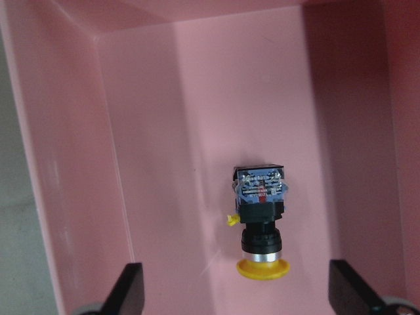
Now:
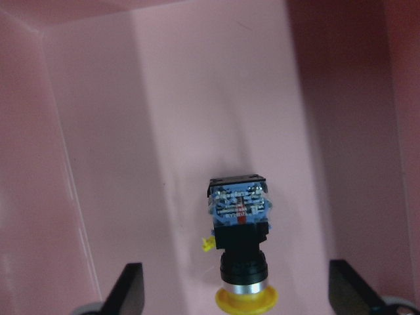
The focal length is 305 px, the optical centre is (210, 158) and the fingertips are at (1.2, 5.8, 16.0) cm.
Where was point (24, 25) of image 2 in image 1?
[84, 31]
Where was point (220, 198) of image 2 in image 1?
[245, 181]
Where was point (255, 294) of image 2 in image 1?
[271, 263]
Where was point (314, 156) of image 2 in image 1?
[322, 150]
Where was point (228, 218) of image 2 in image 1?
[251, 197]
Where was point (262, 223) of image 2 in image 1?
[279, 203]
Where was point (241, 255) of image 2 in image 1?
[261, 229]
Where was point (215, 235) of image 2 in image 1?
[239, 212]
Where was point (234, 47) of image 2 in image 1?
[259, 56]
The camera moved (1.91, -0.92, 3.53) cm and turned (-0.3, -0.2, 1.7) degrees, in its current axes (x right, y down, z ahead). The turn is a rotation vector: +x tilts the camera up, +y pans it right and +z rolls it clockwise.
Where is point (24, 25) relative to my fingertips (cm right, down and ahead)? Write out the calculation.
Match in image 1: (84, 31)
Lens distortion: small
With the camera's turn undone = (84, 31) rotated by (0.3, 0.2, -1.7) degrees = (81, 33)
Disparity in x = 81 − 24 = 57 px
Pixels from centre = 81 − 210 = -129 px
Depth = (focal length × move right − pixels from centre × move ahead) ÷ disparity = (305 × 1.91 − (-129) × 3.53) ÷ 57 = (582.55 − (-455.37)) ÷ 57 = 1037.92 ÷ 57 = 18.2 cm
Right of the camera = (x − centre x) × depth ÷ focal length = (24 − 210) × 18.2 ÷ 305 = -11.1 cm
Down from the camera = (y − centre y) × depth ÷ focal length = (25 − 158) × 18.2 ÷ 305 = -7.9 cm
From the fingertips = (right, down, depth) − fingertips = (-11.1, -7.9, 18.2) − (1.2, 5.8, 16.0) = (-12.3, -13.7, 2.2) cm
Between the fingers? no
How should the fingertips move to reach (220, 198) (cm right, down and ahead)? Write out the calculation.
Match in image 1: (245, 181)
Lens distortion: small
With the camera's turn undone = (245, 181) rotated by (0.3, 0.2, -1.7) degrees = (247, 178)
Disparity in x = 247 − 220 = 27 px
Pixels from centre = 247 − 210 = 37 px
Depth = (focal length × move right − pixels from centre × move ahead) ÷ disparity = (305 × 1.91 − 37 × 3.53) ÷ 27 = (582.55 − 130.61) ÷ 27 = 451.94 ÷ 27 = 16.7 cm
Right of the camera = (x − centre x) × depth ÷ focal length = (220 − 210) × 16.7 ÷ 305 = 0.5 cm
Down from the camera = (y − centre y) × depth ÷ focal length = (198 − 158) × 16.7 ÷ 305 = 2.2 cm
From the fingertips = (right, down, depth) − fingertips = (0.5, 2.2, 16.7) − (1.2, 5.8, 16.0) = (-0.7, -3.6, 0.7) cm
Between the fingers? no
